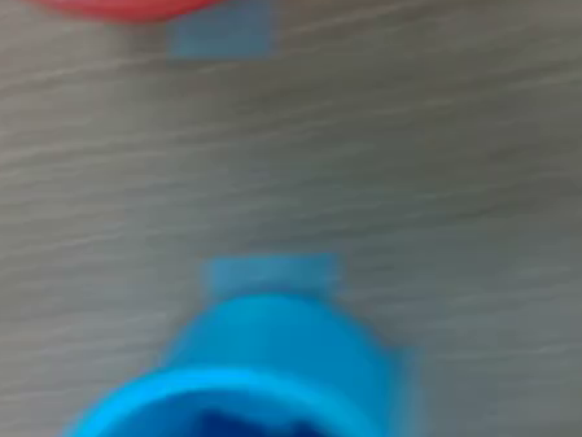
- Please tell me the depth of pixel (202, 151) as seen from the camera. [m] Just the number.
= 0.257
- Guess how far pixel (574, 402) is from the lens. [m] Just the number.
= 0.264
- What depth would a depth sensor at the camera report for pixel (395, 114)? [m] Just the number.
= 0.245
